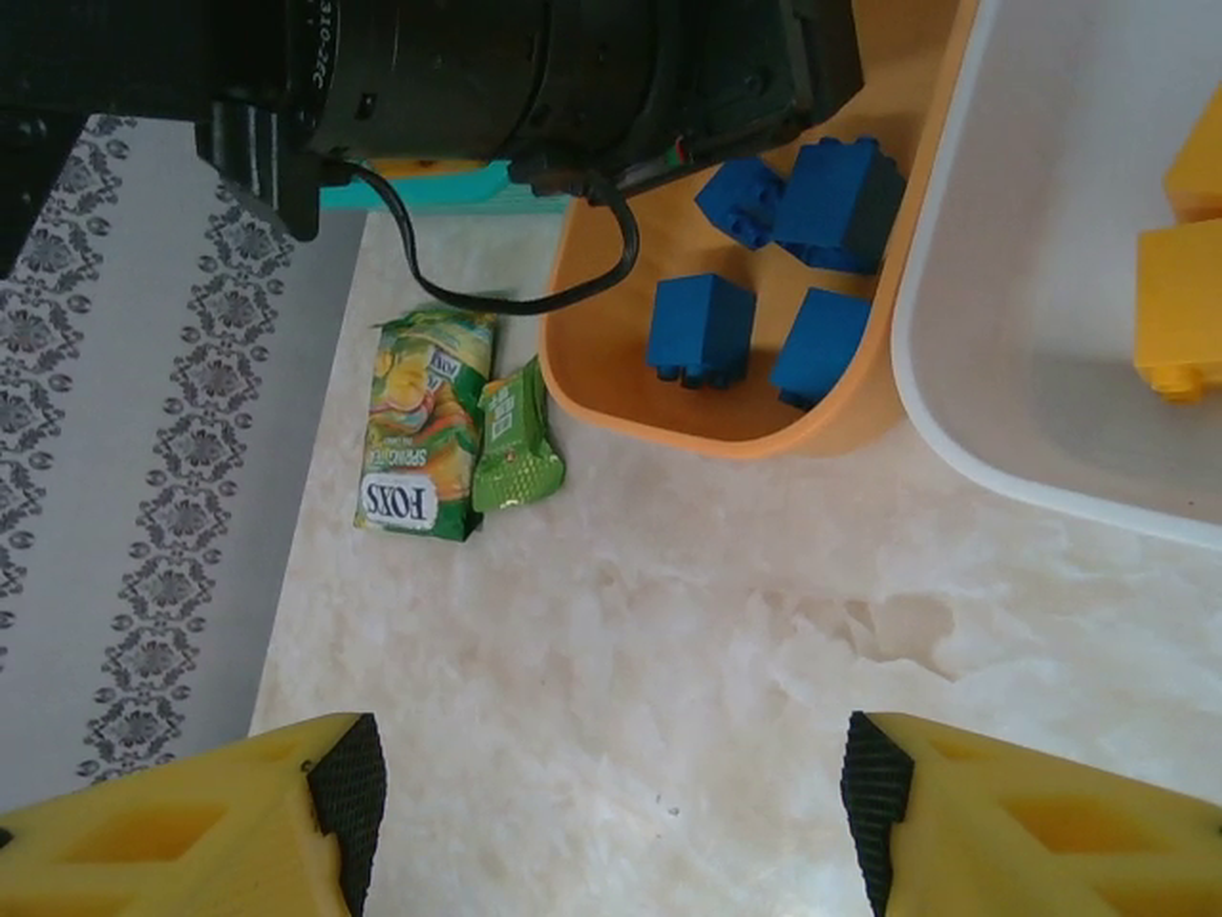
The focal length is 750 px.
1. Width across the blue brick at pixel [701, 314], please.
0.043 metres
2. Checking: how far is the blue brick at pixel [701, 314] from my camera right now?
0.310 metres
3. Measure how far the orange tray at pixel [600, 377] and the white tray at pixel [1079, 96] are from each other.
0.201 metres
